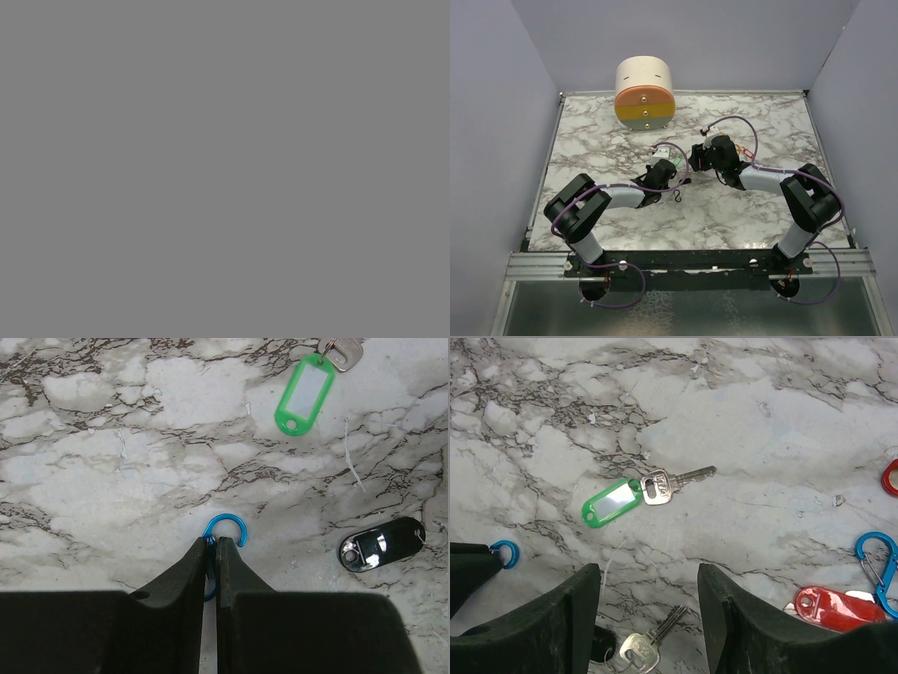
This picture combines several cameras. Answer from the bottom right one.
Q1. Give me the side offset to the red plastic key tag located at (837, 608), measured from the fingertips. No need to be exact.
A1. 4 inches right

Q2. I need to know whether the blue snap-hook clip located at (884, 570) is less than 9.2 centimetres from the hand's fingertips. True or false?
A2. False

